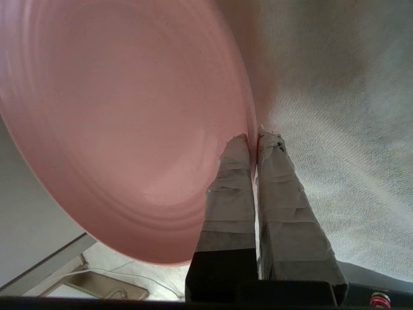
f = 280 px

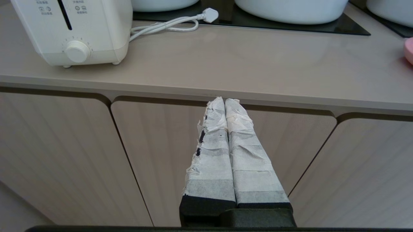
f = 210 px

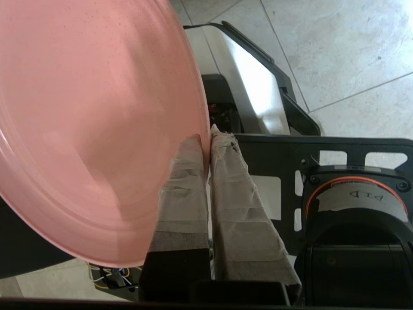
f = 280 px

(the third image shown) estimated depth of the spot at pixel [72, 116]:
0.206 m
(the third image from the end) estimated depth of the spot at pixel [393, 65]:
0.095 m
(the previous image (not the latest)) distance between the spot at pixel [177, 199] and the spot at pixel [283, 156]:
0.338 m
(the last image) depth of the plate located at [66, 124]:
0.208 m
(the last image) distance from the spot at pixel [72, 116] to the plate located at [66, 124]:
0.009 m
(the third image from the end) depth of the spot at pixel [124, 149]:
0.220 m
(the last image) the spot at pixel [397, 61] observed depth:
0.634 m
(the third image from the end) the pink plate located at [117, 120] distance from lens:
0.214 m
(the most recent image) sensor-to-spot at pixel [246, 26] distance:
0.712 m
